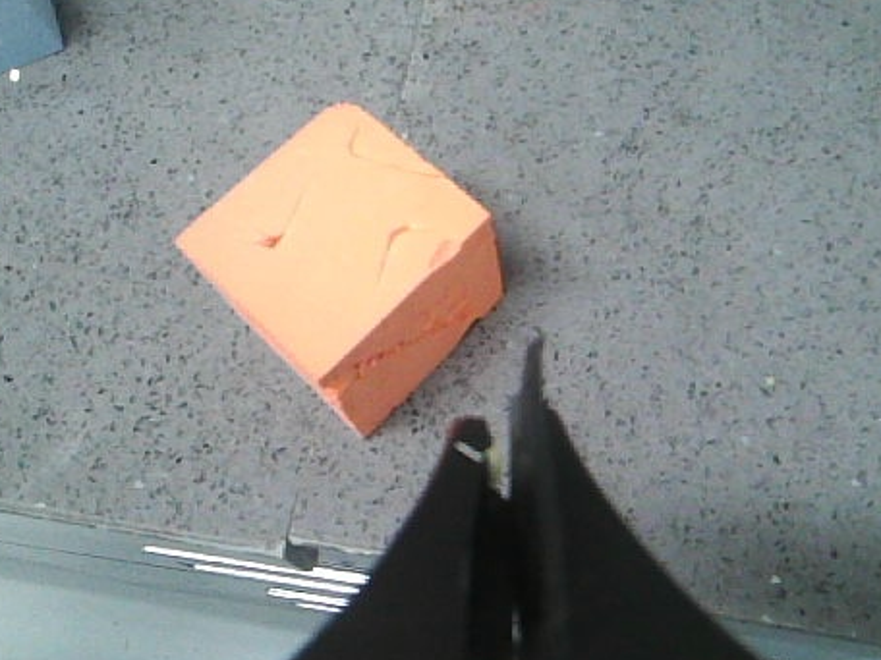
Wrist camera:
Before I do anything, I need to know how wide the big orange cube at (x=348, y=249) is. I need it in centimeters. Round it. Somewhere near 8 centimeters.
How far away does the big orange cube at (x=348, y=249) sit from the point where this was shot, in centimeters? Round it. It's about 25 centimeters away.
